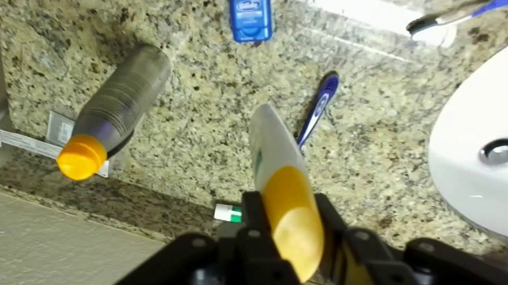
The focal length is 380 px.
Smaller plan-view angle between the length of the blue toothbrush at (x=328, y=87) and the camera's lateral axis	73 deg
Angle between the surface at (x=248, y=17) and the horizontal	6 deg
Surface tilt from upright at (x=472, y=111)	87 deg
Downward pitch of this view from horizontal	53 deg
